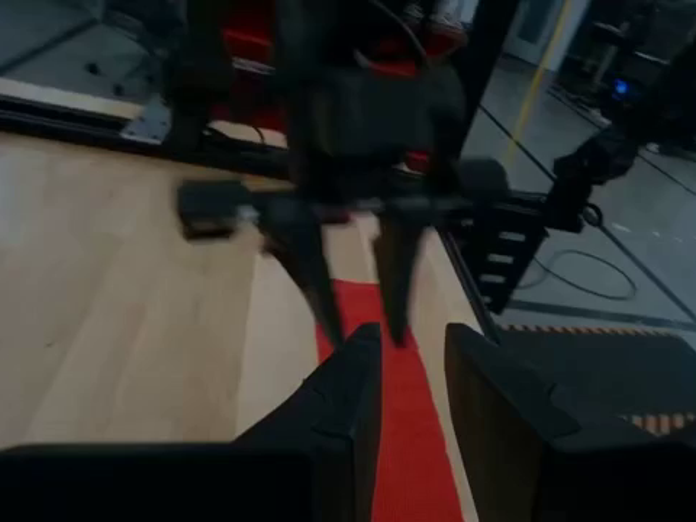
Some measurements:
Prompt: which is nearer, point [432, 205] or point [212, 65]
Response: point [432, 205]

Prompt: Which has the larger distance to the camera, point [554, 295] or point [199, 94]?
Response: point [554, 295]

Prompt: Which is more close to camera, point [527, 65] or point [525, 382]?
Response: point [525, 382]

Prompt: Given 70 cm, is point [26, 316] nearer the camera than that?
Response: Yes.

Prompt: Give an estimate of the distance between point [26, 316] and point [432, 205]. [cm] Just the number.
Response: 33.8

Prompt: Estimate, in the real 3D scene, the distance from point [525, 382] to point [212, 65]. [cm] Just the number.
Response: 60.8

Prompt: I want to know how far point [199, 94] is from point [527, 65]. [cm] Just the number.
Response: 565.5

